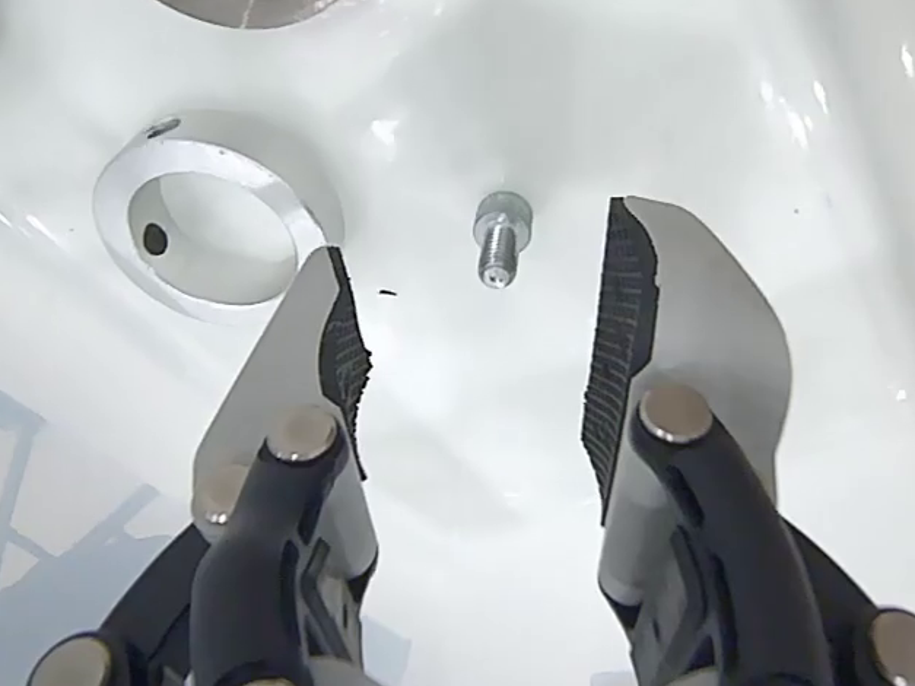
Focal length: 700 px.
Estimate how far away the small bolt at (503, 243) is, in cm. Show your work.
Physical size ≈ 2.1 cm
Opposite edges: (503, 191), (503, 288)
Size in pixels = 288 - 191 = 97 px
Depth = focal length · physical size / size in pixels = 700 · 2.1 / 97 = 15.2 cm
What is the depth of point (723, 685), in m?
0.06
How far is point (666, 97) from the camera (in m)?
0.14
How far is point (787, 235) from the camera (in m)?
0.16
